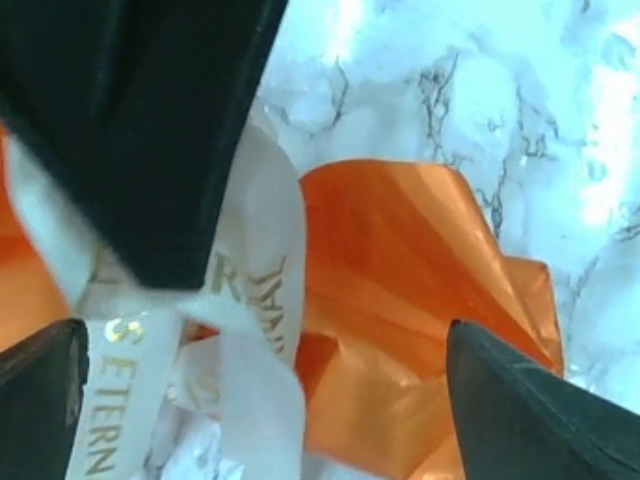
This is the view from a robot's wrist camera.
(1) How far off is the spot at x=185, y=332 from whoever took this picture? Measure in centimetres.
Solution: The camera is 20.1 centimetres from the spot at x=185, y=332.
(2) How far off is the spot at x=497, y=28 from whoever took this picture? Measure in centimetres.
Solution: The camera is 29.1 centimetres from the spot at x=497, y=28.
(3) How far off is the spot at x=499, y=274 from whoever took this picture? Measure in centimetres.
Solution: The camera is 20.0 centimetres from the spot at x=499, y=274.
(4) How far off is the spot at x=2, y=306 from whoever took this picture? Measure in centimetres.
Solution: The camera is 18.9 centimetres from the spot at x=2, y=306.
(5) How far off is the spot at x=350, y=382 from whoever took this picture? Measure in centimetres.
Solution: The camera is 19.5 centimetres from the spot at x=350, y=382.
